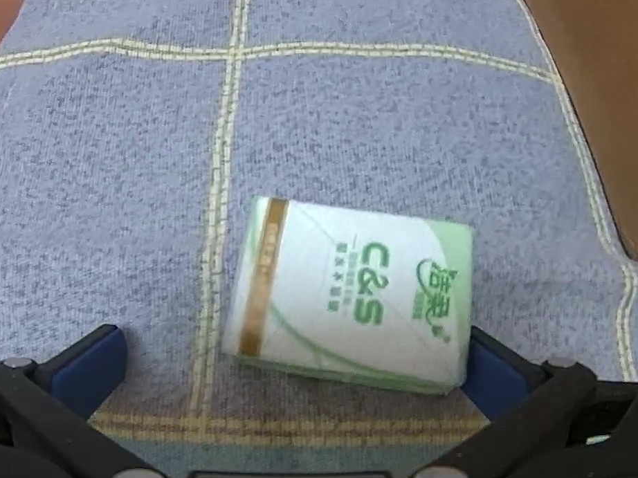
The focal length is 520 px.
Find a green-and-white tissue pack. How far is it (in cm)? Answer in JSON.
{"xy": [343, 295], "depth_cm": 12.5}
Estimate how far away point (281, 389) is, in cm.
14.1
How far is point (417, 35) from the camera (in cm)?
21.5
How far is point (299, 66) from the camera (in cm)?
20.5
